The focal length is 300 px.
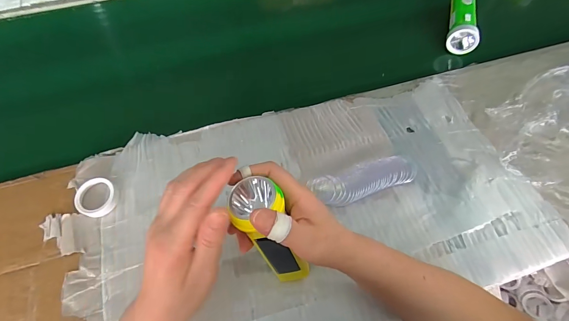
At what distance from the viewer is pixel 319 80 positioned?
32.66 inches

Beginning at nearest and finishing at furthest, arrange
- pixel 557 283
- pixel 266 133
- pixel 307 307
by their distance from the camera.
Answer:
1. pixel 307 307
2. pixel 266 133
3. pixel 557 283

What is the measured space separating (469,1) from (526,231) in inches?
15.27

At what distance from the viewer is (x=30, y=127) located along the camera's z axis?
24.44 inches

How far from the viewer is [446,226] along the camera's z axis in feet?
1.36

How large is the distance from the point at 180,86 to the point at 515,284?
966 mm

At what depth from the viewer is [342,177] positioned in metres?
0.44

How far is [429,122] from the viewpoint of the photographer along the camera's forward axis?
483mm

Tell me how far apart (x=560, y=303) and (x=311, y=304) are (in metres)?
0.65

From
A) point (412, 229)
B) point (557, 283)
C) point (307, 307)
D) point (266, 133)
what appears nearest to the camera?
point (307, 307)

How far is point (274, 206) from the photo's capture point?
0.861 feet

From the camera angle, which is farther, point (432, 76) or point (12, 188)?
point (432, 76)

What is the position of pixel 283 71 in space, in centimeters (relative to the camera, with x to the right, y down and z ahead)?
(-0.2, -24.8, 83.4)

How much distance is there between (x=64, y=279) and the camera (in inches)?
14.85

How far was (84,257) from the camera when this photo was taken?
1.280 ft

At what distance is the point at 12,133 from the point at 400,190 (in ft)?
2.41

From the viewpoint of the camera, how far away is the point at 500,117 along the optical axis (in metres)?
0.47

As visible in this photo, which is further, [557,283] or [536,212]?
[557,283]

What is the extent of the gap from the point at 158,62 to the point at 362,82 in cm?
53.2

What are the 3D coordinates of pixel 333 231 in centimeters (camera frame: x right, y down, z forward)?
(4.7, 6.8, 28.8)

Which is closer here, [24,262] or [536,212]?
[24,262]

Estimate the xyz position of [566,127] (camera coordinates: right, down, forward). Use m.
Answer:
(0.419, -0.049, 0.449)

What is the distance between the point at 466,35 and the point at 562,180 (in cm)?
27.0
